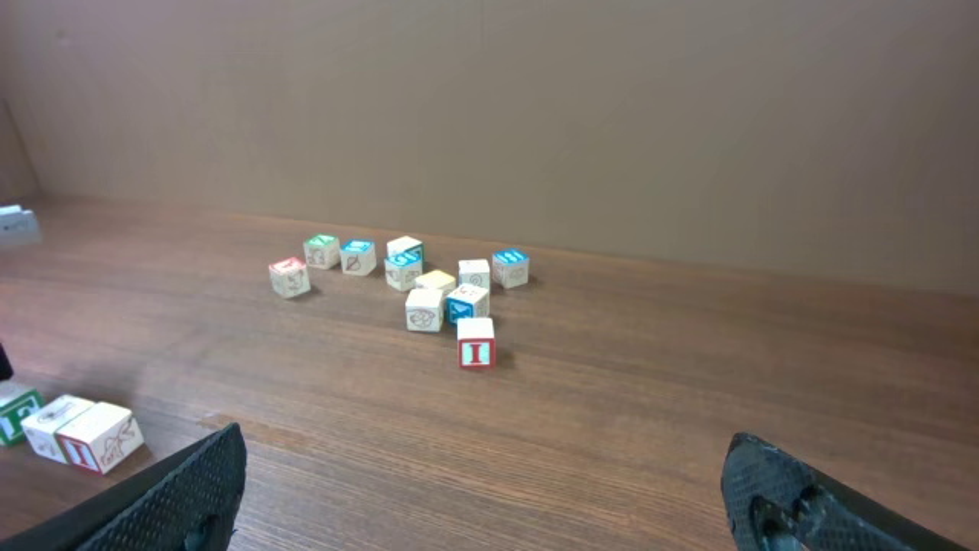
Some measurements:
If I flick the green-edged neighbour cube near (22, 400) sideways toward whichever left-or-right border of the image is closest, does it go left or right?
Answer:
Left
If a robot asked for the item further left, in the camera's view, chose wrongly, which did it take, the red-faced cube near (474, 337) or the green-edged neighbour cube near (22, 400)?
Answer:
The red-faced cube
